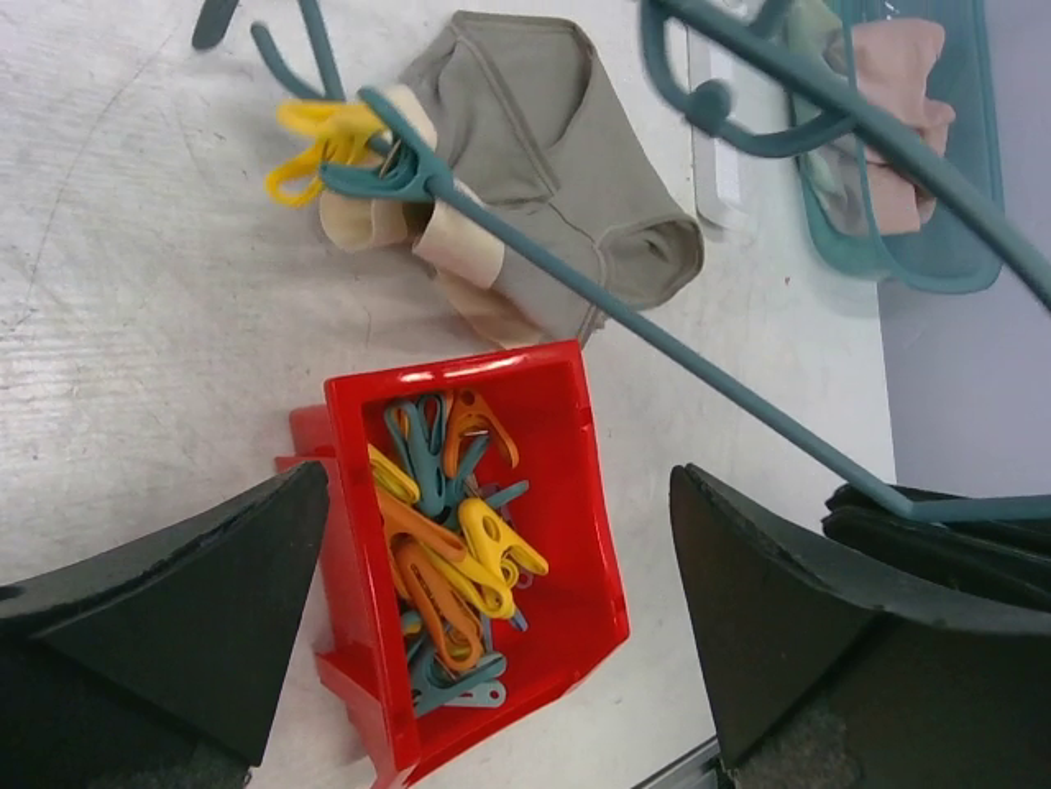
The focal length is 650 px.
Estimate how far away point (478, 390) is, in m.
0.323
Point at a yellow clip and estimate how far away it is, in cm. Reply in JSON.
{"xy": [490, 538], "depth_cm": 29.4}
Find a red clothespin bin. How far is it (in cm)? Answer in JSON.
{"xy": [575, 609], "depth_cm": 31.4}
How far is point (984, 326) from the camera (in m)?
0.648
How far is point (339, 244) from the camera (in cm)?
28.7
